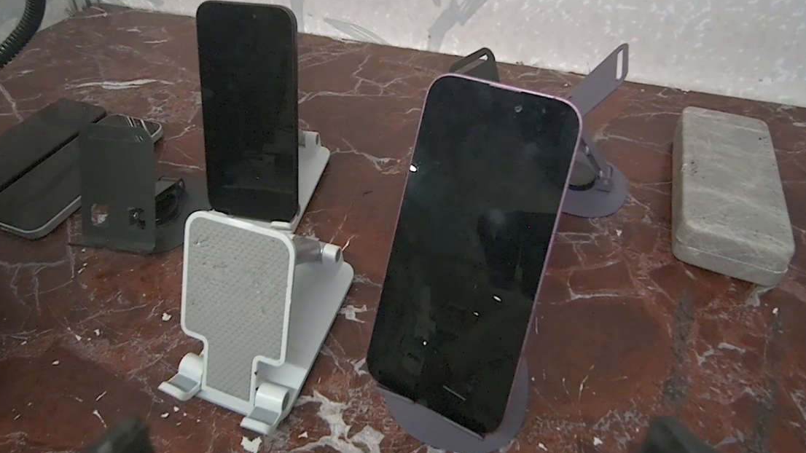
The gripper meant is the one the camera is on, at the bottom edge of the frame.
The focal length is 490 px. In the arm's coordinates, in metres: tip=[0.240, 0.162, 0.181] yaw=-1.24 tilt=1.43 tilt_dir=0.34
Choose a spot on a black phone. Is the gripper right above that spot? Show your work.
Black phone: pixel (498, 137)
Where the gripper would land: below the image
Gap right in the image: about 0.043 m
Gap up in the image: about 0.135 m
Image right, in the arm's axes = (cos(yaw), sin(yaw)) = (cos(-1.24), sin(-1.24)) = (0.325, -0.946)
Image up, in the arm's axes = (-sin(yaw), cos(yaw)) = (0.946, 0.325)
Move = gap right * image right + gap up * image up = 0.043 * (0.325, -0.946) + 0.135 * (0.946, 0.325) = (0.142, 0.003) m
Target = tip + move = (0.240, 0.162) + (0.142, 0.003) = (0.382, 0.165) m
Length of the move = sqrt(0.142^2 + 0.003^2) = 0.142 m
Lined up (within 0.02 m)? 0.142 >= 0.02, so no
